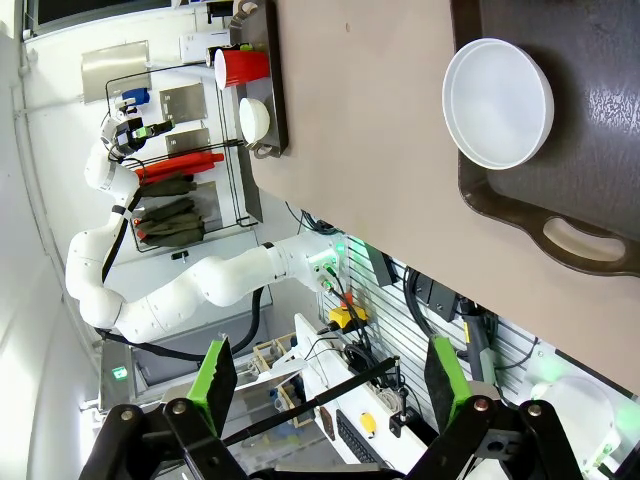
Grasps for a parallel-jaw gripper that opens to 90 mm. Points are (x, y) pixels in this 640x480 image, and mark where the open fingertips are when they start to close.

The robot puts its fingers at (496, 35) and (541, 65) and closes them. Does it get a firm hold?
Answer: No

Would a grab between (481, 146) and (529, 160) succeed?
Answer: No

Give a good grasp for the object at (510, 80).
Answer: [[515, 78], [520, 21]]

